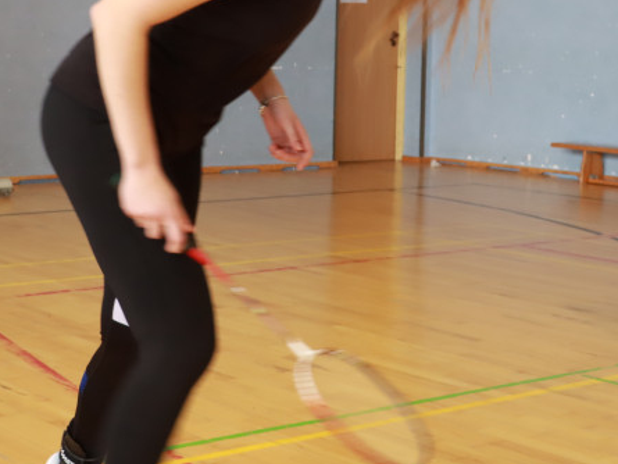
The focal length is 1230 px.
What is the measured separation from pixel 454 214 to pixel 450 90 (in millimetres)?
4044

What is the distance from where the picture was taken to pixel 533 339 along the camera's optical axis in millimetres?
4984

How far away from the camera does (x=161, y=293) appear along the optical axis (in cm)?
192

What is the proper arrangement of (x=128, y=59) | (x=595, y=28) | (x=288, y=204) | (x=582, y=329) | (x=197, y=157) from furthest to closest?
(x=595, y=28) > (x=288, y=204) > (x=582, y=329) > (x=197, y=157) > (x=128, y=59)

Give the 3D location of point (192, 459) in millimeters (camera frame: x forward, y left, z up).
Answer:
(3364, 318, -615)

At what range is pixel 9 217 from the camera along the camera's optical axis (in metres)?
8.05

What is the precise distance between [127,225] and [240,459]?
156cm

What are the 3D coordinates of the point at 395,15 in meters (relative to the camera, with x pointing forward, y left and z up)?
(1.99, -0.14, 0.35)

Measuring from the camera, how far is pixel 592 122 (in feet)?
37.4

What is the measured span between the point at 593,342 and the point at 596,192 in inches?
228

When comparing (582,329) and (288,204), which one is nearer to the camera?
(582,329)

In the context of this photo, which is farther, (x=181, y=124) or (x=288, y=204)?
(x=288, y=204)

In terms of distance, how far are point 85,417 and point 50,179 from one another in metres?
7.87

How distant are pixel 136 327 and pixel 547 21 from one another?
10376mm

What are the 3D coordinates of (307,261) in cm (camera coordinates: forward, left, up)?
(657, 1, -16)

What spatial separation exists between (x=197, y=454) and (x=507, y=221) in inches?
212

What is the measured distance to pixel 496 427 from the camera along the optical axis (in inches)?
149

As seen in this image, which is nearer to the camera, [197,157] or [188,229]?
[188,229]

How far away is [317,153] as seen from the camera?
12013 mm

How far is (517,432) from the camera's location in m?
3.75

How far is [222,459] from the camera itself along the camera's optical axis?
133 inches

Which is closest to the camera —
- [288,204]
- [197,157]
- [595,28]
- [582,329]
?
[197,157]

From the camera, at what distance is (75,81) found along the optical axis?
2.03 meters
